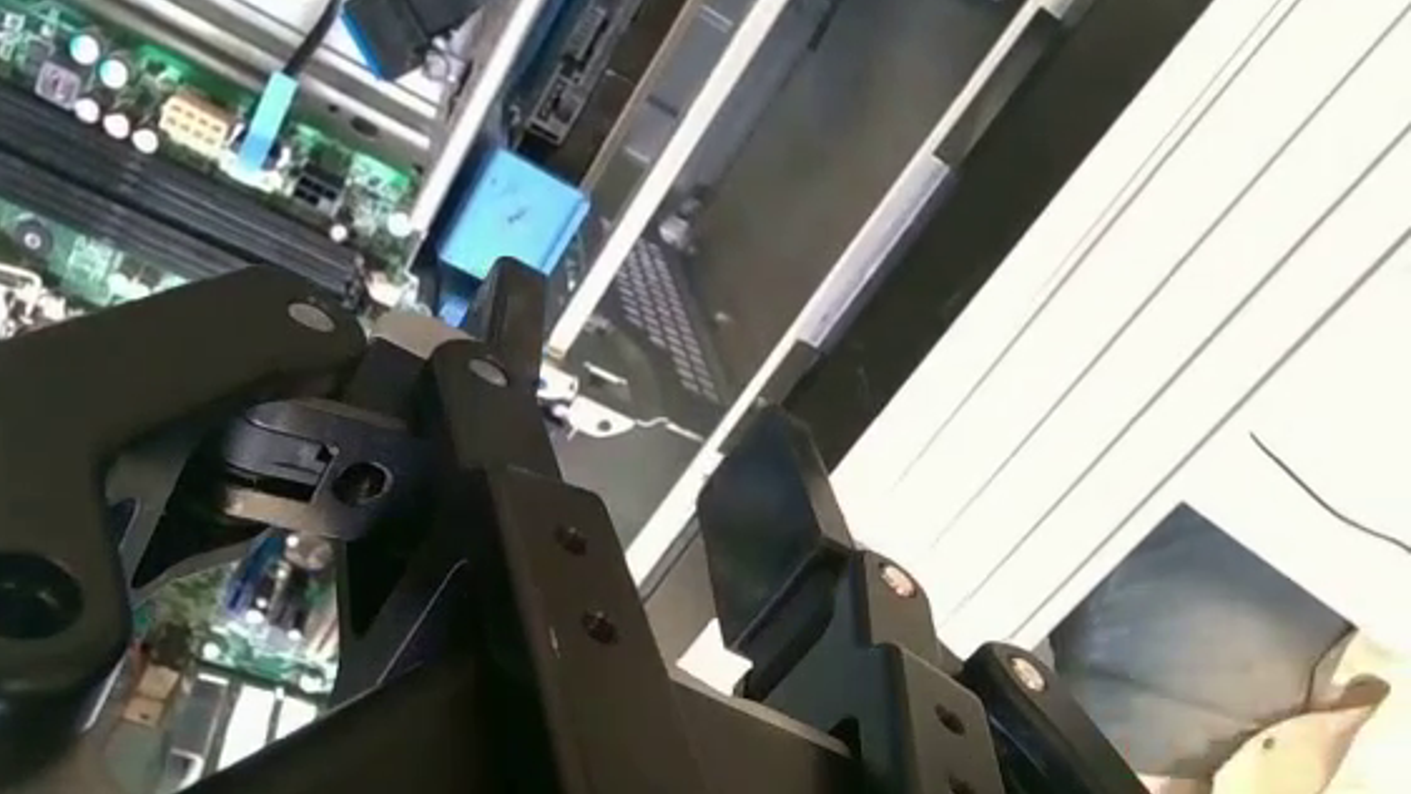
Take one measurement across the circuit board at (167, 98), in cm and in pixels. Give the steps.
Actual size ≈ 3.2 cm
Edges: (142, 152), (187, 59)
Apparent size = √((187 − 142)² + (152 − 59)²) = 103 px
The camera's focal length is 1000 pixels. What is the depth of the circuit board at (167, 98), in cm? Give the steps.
Depth = focal length × actual size / apparent size = 1000 × 3.2 / 103 = 31.1 cm
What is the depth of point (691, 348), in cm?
28.1
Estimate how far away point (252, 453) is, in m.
0.10
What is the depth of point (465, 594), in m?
0.09
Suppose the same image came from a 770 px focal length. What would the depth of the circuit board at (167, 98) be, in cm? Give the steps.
Depth = focal length × actual size / apparent size = 770 × 3.2 / 103 = 23.9 cm
